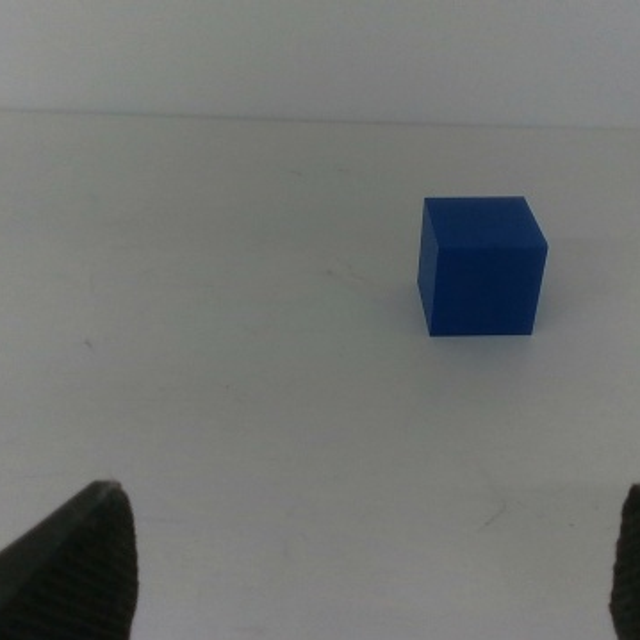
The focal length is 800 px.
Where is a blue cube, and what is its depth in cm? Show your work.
Pixel: (480, 266)
Edge pixels: (482, 198), (482, 334)
Span in the image = 334 - 198 = 136 px
Real span ~ 6.8 cm
Distance from the camera = focal length * real span / span in the image = 800 * 6.8 / 136 = 40.0 cm
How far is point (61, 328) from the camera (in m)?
0.40
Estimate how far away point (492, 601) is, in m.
0.27
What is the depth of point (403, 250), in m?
0.47
